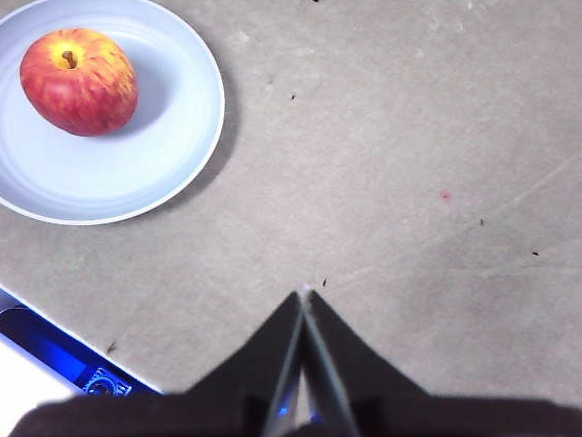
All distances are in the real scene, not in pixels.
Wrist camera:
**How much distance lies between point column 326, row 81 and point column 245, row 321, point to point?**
22.2cm.

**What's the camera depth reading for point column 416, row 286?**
38.3cm.

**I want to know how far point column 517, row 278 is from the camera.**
39.3cm.

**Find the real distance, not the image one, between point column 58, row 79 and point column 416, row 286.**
30.2cm.

